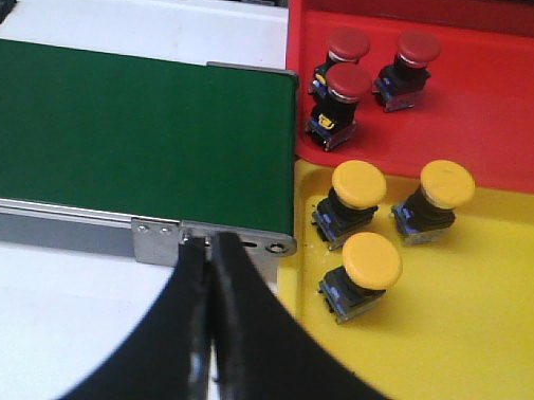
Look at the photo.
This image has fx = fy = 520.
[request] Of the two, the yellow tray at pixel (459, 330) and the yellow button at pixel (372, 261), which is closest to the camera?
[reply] The yellow button
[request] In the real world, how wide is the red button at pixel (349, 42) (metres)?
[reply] 0.036 metres
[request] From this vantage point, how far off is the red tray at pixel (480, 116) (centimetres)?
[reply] 51.0 centimetres
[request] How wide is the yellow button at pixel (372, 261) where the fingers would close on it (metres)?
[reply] 0.037 metres
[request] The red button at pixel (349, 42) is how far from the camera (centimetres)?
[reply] 45.5 centimetres
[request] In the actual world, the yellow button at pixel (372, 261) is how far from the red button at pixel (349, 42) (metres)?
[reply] 0.203 metres
